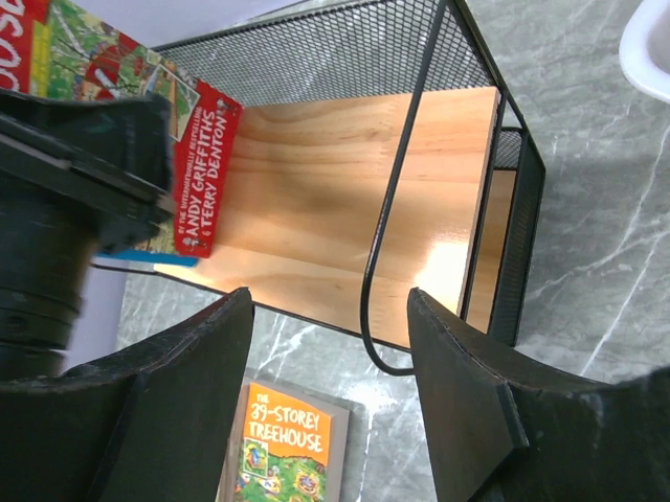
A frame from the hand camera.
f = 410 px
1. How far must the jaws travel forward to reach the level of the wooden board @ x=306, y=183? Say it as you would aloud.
five inches
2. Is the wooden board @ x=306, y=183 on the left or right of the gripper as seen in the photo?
left
